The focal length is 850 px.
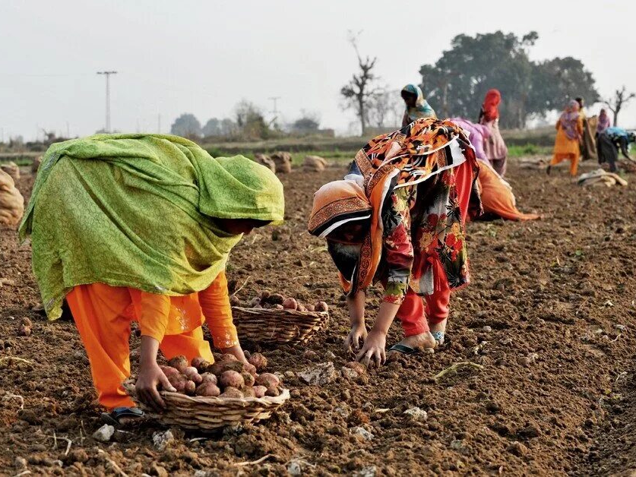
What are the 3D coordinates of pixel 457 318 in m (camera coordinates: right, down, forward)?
(0.86, 0.50, 5.23)

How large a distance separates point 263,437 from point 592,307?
3084 millimetres

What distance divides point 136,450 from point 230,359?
55 centimetres

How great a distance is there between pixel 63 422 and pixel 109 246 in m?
0.72

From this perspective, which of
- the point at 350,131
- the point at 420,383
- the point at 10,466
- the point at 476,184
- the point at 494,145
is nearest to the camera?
the point at 10,466

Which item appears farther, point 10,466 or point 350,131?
point 350,131

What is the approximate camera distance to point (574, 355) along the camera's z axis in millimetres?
4532

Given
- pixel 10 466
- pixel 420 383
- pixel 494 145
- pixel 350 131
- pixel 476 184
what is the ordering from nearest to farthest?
pixel 10 466 → pixel 420 383 → pixel 476 184 → pixel 494 145 → pixel 350 131

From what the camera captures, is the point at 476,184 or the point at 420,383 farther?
the point at 476,184

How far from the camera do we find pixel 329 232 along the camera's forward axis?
3977 mm

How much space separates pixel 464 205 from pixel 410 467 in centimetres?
205

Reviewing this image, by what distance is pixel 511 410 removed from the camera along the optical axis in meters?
3.67

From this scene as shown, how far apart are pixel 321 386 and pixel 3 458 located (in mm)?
1445

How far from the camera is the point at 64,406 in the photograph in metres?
3.54

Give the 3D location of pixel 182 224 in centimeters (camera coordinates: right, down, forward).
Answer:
(-52, -5, 323)

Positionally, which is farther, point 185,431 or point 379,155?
point 379,155

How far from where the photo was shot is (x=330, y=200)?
394cm

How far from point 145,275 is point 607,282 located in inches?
161

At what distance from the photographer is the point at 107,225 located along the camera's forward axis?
10.5ft

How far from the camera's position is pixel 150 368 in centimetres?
308

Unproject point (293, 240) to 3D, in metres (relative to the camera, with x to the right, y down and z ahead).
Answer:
(-0.23, 0.02, 8.06)

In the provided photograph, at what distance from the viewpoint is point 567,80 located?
182 ft

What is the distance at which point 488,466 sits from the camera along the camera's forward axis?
3.13m
